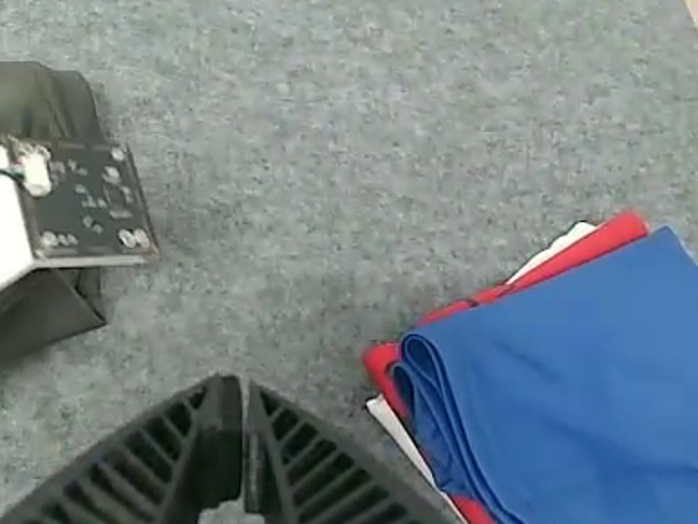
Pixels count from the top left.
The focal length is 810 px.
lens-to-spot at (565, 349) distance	37.1 cm.
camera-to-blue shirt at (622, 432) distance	36.3 cm.
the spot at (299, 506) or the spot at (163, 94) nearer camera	The spot at (299, 506).
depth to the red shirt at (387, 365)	36.4 cm.
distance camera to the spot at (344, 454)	11.3 cm.
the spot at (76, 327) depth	34.7 cm.
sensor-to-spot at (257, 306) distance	38.0 cm.
